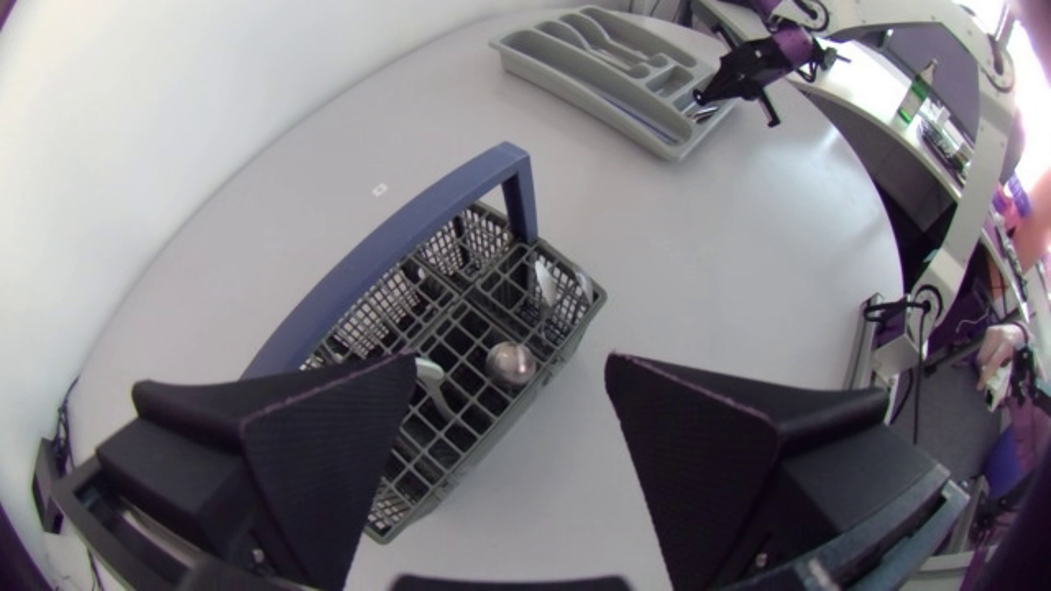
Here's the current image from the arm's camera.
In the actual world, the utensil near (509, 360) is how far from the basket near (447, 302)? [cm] around 6.5cm
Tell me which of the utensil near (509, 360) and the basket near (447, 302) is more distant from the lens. the basket
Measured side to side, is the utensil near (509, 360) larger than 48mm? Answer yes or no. no
